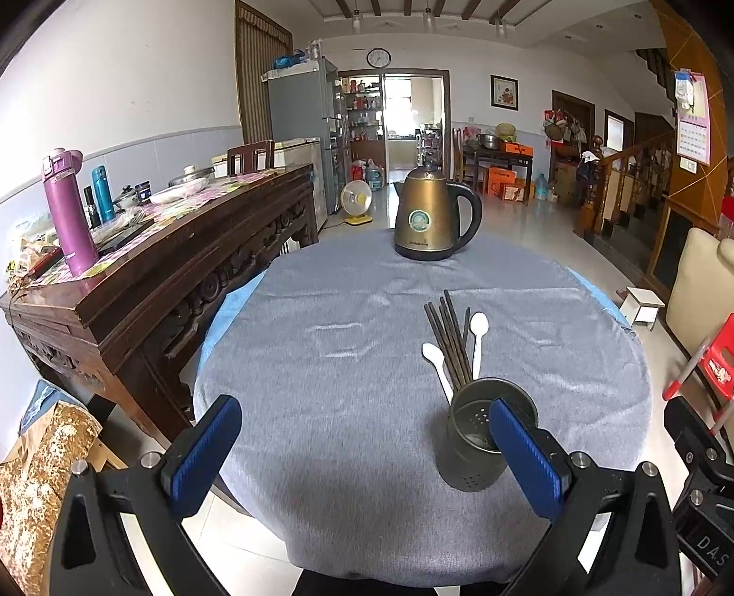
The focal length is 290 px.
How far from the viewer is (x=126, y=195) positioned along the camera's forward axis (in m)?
0.792

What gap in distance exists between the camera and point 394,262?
0.672 m

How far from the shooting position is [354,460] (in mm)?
279

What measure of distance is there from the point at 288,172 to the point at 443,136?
4148mm

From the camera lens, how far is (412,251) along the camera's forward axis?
67.5 cm

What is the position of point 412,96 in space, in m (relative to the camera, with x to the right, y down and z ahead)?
(0.744, -3.270, 3.847)

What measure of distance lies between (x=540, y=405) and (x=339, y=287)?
423mm

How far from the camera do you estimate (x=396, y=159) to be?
14.931 ft

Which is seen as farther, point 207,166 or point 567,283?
point 207,166

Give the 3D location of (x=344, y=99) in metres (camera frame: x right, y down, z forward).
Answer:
(-0.330, -3.041, 3.696)

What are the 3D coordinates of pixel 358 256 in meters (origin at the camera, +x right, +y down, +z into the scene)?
(-0.020, -0.102, 0.709)

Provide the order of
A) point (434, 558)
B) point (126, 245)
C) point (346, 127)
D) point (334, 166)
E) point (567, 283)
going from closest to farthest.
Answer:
1. point (434, 558)
2. point (126, 245)
3. point (567, 283)
4. point (334, 166)
5. point (346, 127)

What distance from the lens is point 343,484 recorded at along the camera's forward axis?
255mm

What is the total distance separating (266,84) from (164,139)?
1.707 m

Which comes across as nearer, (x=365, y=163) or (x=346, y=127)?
(x=346, y=127)

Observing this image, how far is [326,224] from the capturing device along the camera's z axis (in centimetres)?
281.7

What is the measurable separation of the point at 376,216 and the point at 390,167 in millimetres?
2238

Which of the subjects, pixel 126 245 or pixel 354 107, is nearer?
pixel 126 245

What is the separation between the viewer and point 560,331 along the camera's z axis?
43.5cm

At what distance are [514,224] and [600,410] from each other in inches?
116.47

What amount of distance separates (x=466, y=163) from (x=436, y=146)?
68.7cm

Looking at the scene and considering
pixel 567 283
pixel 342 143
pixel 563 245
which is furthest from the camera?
pixel 342 143

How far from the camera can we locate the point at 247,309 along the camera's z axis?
0.528 m
